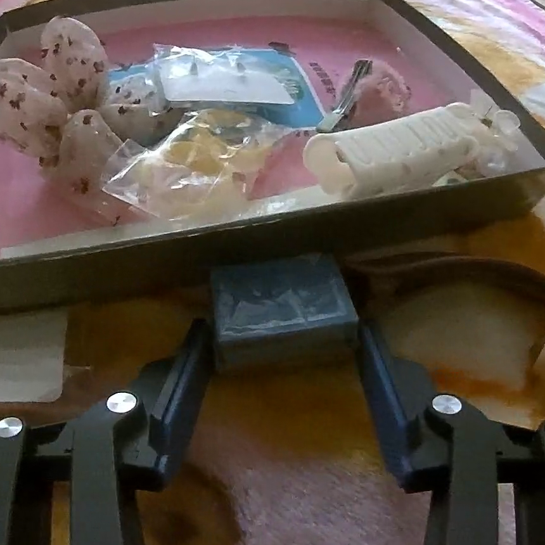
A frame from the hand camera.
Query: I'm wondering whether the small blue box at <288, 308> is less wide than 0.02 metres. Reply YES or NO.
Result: NO.
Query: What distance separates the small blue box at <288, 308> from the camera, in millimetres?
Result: ~111 millimetres.
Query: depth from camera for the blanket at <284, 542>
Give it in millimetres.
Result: ~86 millimetres.
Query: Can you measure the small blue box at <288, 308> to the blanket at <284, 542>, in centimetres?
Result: ~7.1 centimetres.
